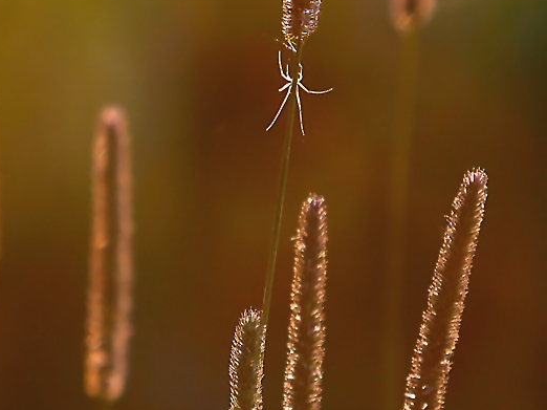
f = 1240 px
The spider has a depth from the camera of 26 centimetres.
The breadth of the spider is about 1 centimetre.
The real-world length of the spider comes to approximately 2 centimetres.
